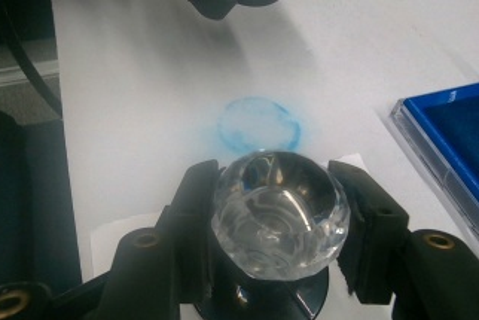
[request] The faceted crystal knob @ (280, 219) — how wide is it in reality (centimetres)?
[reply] Approximately 4 cm
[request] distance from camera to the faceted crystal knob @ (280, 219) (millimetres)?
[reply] Approximately 82 mm
